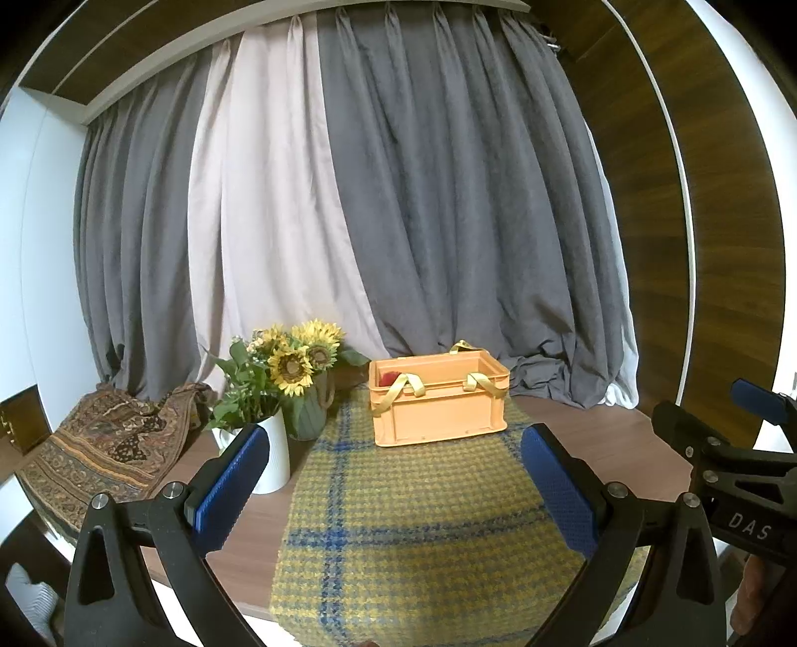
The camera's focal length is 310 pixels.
400 mm of clearance, enough for the orange basket? Reply YES or NO.
Answer: YES.
Find the depth of the yellow strap located at <474, 380>.
Answer: 580 mm or so.
